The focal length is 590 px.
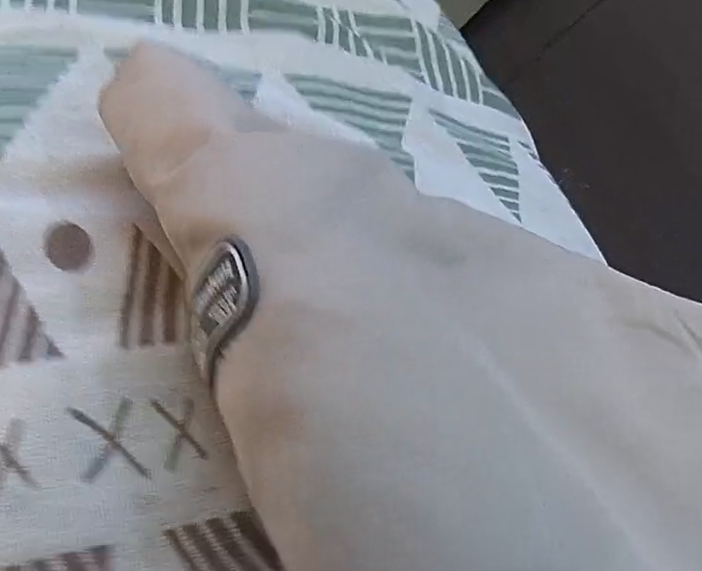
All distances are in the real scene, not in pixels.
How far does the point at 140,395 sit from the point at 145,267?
41 mm

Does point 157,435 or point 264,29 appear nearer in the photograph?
point 157,435

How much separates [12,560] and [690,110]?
48.99 inches

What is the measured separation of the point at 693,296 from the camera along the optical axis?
40.87 inches

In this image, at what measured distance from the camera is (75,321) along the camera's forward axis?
0.147 meters

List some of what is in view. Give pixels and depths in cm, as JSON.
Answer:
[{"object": "beige garment", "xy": [486, 438], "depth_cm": 12.8}]

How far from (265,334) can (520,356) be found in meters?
0.094

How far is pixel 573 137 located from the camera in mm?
1221

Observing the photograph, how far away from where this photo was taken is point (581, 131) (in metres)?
1.205

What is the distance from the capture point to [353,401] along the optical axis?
12.0 centimetres

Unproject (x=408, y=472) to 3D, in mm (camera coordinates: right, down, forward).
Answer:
(11, 37, 114)

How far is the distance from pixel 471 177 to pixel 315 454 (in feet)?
0.666

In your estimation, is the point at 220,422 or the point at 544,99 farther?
the point at 544,99

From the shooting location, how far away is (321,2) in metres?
0.315

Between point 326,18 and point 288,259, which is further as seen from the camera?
point 326,18

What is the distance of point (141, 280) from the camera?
164mm

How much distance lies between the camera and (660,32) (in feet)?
3.420

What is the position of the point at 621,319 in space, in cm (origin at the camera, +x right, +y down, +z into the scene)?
(10.7, 1.0, 21.9)
